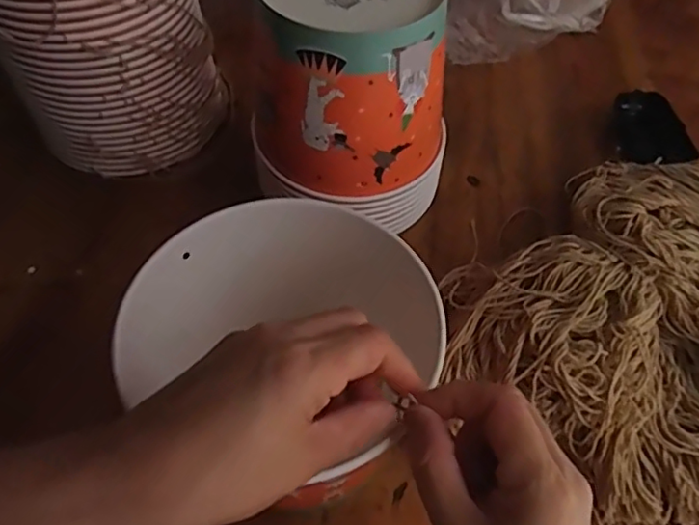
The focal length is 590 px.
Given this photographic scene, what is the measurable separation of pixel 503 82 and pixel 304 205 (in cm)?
35.9

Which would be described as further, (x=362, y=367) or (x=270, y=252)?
(x=270, y=252)

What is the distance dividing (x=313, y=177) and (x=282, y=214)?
99 mm

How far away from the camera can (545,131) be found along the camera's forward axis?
574 mm

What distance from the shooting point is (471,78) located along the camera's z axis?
0.617 m

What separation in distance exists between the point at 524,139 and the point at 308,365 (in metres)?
0.424

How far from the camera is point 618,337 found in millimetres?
374

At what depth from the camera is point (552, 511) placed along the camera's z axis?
22.3 centimetres

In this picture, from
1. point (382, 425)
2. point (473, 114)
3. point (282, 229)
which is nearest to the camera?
point (382, 425)

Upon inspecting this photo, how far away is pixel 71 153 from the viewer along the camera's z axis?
51.7cm

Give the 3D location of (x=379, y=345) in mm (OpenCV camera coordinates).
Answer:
(14, 35, 252)

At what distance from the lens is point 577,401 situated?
35.8cm

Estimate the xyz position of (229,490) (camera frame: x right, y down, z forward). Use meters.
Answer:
(-0.042, 0.082, 0.218)

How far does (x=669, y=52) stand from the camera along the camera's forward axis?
64.6 cm

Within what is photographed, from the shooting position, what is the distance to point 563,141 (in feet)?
1.819

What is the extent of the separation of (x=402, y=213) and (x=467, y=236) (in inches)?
2.33

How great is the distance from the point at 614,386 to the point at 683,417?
68 millimetres

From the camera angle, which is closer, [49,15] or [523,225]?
[49,15]

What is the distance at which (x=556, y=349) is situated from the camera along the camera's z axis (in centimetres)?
36.1

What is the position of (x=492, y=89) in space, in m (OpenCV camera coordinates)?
(0.153, -0.184, 0.611)

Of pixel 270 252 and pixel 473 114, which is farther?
pixel 473 114

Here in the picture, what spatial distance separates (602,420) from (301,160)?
0.898 ft

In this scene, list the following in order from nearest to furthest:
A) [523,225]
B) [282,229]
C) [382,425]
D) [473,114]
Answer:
[382,425]
[282,229]
[523,225]
[473,114]
